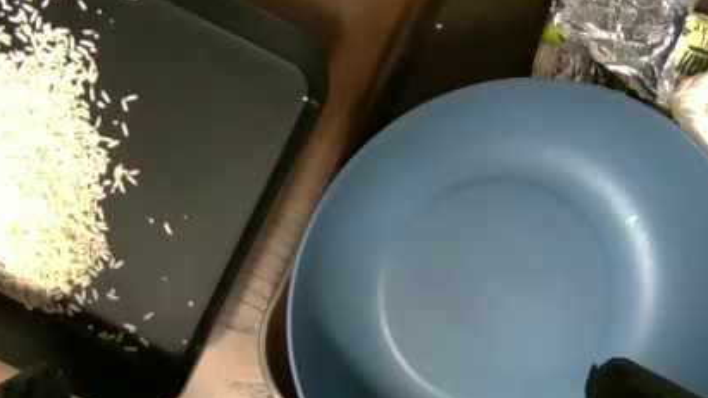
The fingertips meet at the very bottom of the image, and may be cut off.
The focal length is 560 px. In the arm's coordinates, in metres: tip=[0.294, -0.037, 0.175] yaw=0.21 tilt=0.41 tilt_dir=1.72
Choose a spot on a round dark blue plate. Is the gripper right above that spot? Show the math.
Round dark blue plate: pixel (531, 247)
Where the gripper would land: (314, 259)
Error right in the image ~ 0.107 m
Error up in the image ~ 0.001 m
Image right, in the arm's axes = (cos(yaw), sin(yaw)) = (cos(0.21), sin(0.21)) = (0.978, 0.208)
Image up, in the arm's axes = (-sin(yaw), cos(yaw)) = (-0.208, 0.978)
Move = error right * image right + error up * image up = 0.107 * (0.978, 0.208) + 0.001 * (-0.208, 0.978) = (0.104, 0.023) m
New position = tip + move = (0.294, -0.037) + (0.104, 0.023) = (0.398, -0.014) m
Distance to move = sqrt(0.104**2 + 0.023**2) = 0.107 m
Lined up (within 0.02 m)? 0.107 >= 0.02, so no
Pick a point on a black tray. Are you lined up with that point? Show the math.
Black tray: pixel (221, 66)
Where the gripper would land: (314, 259)
Error right in the image ~ -0.046 m
Error up in the image ~ 0.087 m
Image right, in the arm's axes = (cos(yaw), sin(yaw)) = (cos(0.21), sin(0.21)) = (0.978, 0.208)
Image up, in the arm's axes = (-sin(yaw), cos(yaw)) = (-0.208, 0.978)
Move = error right * image right + error up * image up = -0.046 * (0.978, 0.208) + 0.087 * (-0.208, 0.978) = (-0.063, 0.076) m
New position = tip + move = (0.294, -0.037) + (-0.063, 0.076) = (0.231, 0.039) m
Distance to move = sqrt((-0.063)**2 + 0.076**2) = 0.099 m
Lined up (within 0.02 m)? 0.099 >= 0.02, so no
